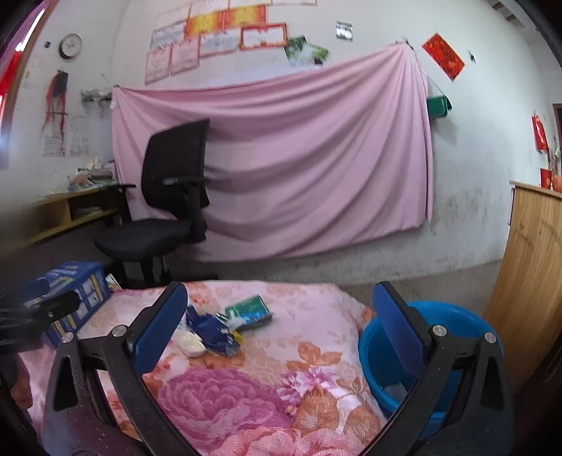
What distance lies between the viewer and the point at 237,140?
41.56 inches

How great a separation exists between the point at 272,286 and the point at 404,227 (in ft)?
3.255

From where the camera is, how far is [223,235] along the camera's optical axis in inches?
45.39

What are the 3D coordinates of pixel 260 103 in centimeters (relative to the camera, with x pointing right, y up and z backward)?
(-8.7, 60.7, -97.3)

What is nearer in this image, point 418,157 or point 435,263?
point 418,157

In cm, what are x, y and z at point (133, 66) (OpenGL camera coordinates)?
(-102.9, 112.4, -96.2)

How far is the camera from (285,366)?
207 mm

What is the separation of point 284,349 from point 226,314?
0.126m

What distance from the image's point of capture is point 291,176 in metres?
1.072

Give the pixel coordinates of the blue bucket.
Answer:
[453, 319]

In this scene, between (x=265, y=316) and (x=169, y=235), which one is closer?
(x=265, y=316)

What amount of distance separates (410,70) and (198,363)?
152.5cm

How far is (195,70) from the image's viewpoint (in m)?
0.984

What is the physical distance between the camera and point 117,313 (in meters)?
0.268

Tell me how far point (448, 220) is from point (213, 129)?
5.089 feet

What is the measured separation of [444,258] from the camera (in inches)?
46.24

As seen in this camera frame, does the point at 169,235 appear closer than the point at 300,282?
Yes

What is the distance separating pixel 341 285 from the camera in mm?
1253
